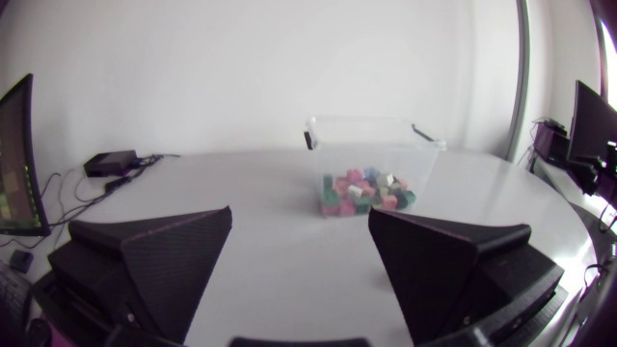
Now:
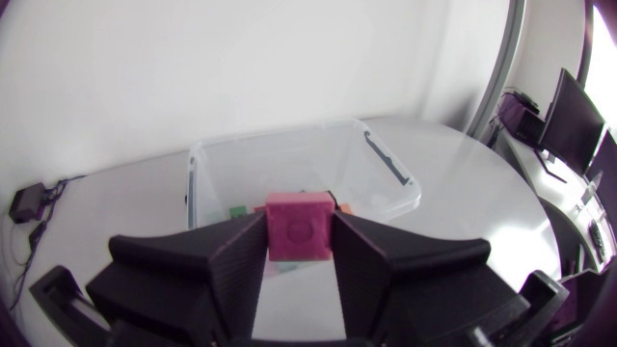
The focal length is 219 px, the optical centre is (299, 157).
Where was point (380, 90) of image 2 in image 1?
[427, 120]
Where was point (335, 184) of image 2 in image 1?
[394, 168]
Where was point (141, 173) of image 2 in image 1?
[241, 158]
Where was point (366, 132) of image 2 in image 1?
[413, 124]
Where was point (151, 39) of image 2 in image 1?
[269, 62]
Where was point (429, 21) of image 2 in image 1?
[460, 63]
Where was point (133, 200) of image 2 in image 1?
[235, 171]
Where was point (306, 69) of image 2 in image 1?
[373, 99]
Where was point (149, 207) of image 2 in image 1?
[250, 175]
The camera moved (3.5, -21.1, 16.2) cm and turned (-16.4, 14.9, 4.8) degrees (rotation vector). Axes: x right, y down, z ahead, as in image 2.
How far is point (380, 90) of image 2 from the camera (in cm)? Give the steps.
Match in image 1: (427, 120)
Lens distortion: too large to triangulate
Depth ≈ 69.0 cm
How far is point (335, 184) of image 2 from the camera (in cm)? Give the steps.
Match in image 1: (394, 168)
Lens distortion: too large to triangulate
Depth ≈ 44.1 cm
